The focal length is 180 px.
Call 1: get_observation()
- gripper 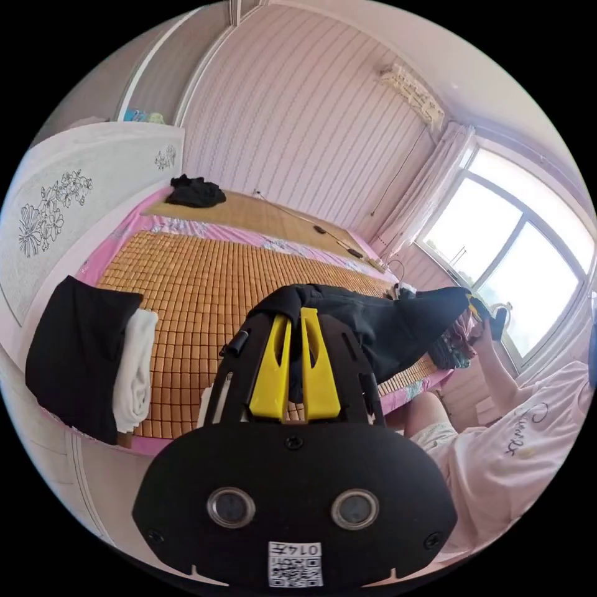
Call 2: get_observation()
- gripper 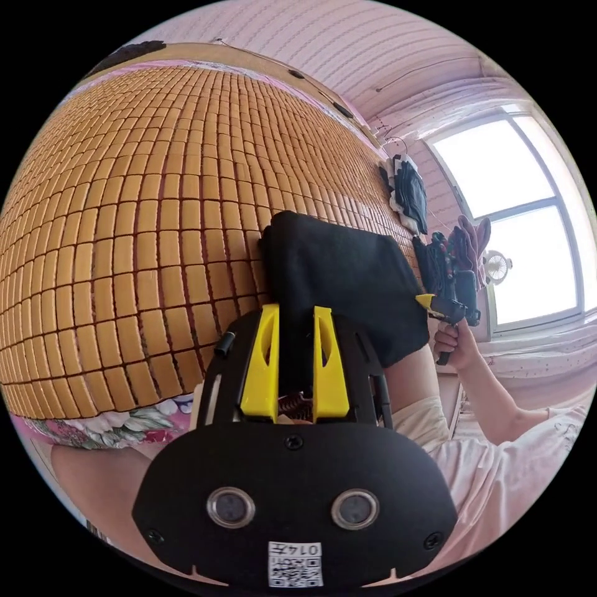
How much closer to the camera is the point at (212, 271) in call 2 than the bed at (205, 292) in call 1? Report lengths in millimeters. 411 mm
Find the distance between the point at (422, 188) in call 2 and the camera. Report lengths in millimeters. 611 mm
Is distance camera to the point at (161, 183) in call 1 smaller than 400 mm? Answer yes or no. No
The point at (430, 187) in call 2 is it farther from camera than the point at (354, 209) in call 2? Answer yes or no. Yes
